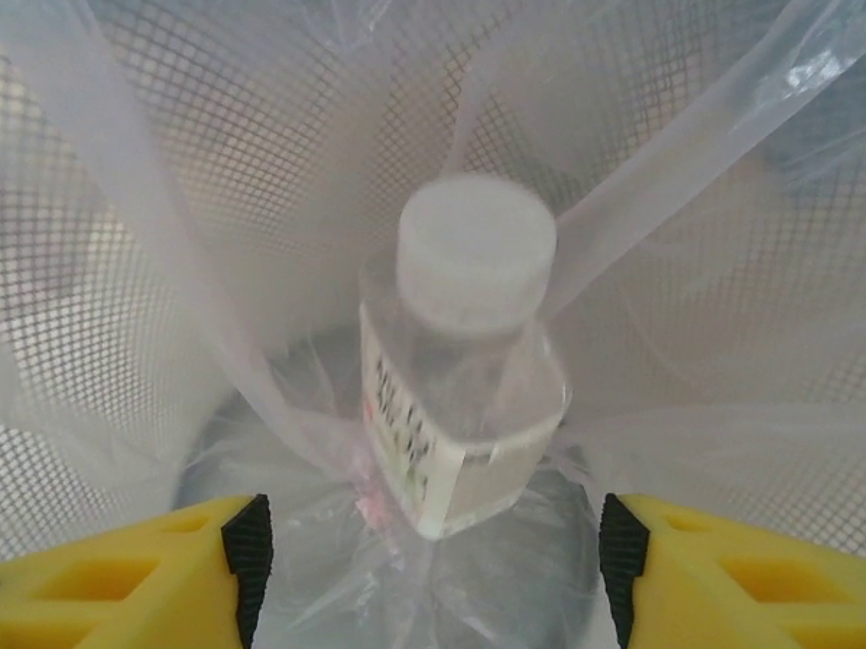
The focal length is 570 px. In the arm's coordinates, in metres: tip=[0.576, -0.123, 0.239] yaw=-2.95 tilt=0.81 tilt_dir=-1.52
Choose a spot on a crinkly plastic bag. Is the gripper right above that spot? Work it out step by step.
Crinkly plastic bag: pixel (693, 263)
Going straight down, the gripper lands at: (373, 517)
Offset right in the image ≈ 0.082 m
Offset up in the image ≈ 0.072 m
Image right, in the arm's axes = (cos(yaw), sin(yaw)) = (cos(-2.95), sin(-2.95)) = (-0.982, -0.190)
Image up, in the arm's axes = (-sin(yaw), cos(yaw)) = (0.190, -0.982)
Move = offset right * image right + offset up * image up = 0.082 * (-0.982, -0.190) + 0.072 * (0.190, -0.982) = (-0.067, -0.086) m
Goal = tip + move = (0.576, -0.123) + (-0.067, -0.086) = (0.509, -0.209) m
Length of the move = sqrt((-0.067)^2 + (-0.086)^2) = 0.109 m
Lined up (within 0.02 m)? 0.109 >= 0.02, so no
